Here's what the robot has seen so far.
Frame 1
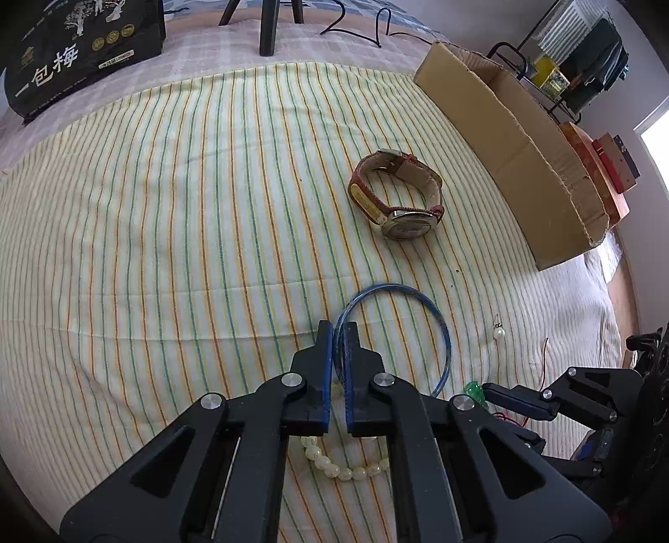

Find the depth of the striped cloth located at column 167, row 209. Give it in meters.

0.118

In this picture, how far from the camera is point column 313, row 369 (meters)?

0.084

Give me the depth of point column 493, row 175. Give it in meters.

0.198

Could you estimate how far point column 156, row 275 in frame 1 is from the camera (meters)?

0.106

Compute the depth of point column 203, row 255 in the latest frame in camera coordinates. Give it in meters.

0.116

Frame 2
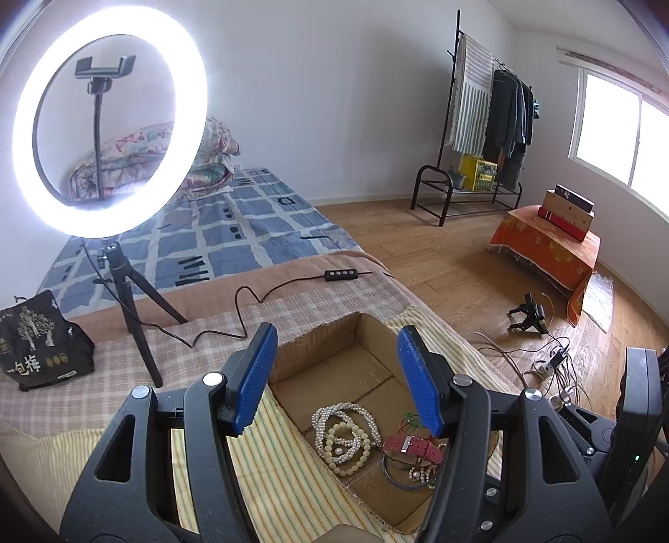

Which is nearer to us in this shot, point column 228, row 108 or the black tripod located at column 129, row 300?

black tripod located at column 129, row 300

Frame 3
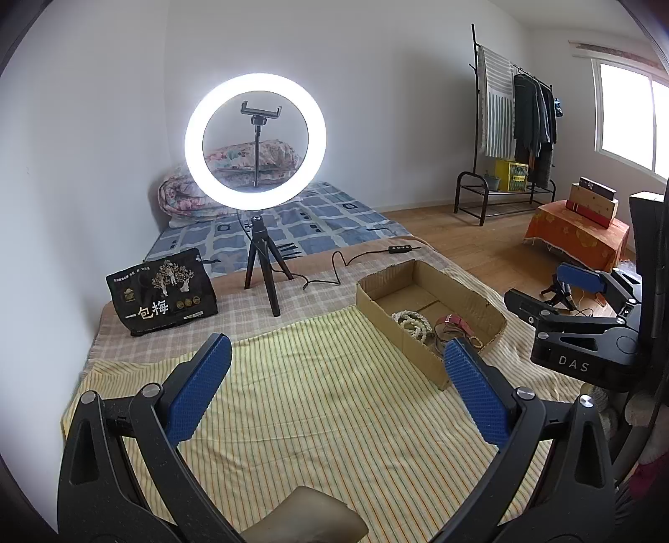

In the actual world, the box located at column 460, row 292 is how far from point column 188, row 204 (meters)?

1.132

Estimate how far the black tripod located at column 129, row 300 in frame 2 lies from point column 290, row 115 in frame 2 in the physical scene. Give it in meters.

1.432

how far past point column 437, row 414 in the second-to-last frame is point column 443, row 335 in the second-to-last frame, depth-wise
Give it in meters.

0.335

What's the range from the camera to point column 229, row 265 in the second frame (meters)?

0.555

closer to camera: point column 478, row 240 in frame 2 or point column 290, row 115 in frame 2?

point column 290, row 115 in frame 2

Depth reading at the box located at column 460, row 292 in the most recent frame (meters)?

0.466

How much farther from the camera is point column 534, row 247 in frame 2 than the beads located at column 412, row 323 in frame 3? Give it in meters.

0.718

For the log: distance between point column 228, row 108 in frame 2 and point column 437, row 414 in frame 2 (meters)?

1.537

